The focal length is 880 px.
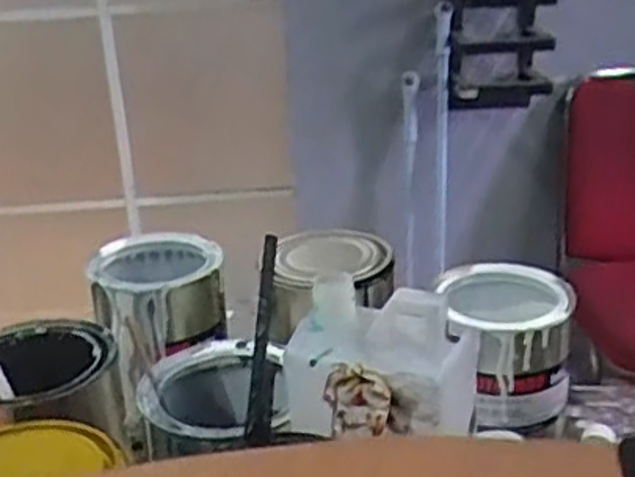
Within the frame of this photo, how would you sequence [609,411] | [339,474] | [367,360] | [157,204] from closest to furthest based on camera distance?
1. [339,474]
2. [367,360]
3. [609,411]
4. [157,204]

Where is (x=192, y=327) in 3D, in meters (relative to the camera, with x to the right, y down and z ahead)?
(-0.102, 0.072, 0.711)

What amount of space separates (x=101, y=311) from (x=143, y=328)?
0.048 metres

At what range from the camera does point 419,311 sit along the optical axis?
1.488 ft

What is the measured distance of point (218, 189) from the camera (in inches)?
81.11

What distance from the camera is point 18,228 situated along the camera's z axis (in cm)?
201.3

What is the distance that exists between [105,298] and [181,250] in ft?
0.297

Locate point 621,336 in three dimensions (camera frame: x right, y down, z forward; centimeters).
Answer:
(53.4, 17.2, 154.8)

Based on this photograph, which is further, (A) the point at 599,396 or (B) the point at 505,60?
(B) the point at 505,60

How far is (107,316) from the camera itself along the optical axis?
688mm

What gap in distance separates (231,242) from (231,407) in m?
1.454

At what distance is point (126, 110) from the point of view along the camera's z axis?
2042 mm

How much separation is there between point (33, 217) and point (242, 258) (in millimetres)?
485

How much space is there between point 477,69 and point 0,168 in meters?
1.194

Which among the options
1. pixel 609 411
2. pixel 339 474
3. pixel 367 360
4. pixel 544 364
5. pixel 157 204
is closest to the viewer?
pixel 339 474

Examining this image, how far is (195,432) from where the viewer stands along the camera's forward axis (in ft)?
1.658

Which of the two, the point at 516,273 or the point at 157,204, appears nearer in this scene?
the point at 516,273

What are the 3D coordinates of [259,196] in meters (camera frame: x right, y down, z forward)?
(-0.131, -0.094, 1.980)

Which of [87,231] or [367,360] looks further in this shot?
[87,231]

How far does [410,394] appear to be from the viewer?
447 millimetres

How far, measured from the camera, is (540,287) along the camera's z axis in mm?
703

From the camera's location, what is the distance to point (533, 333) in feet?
2.063

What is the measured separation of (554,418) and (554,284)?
104 mm
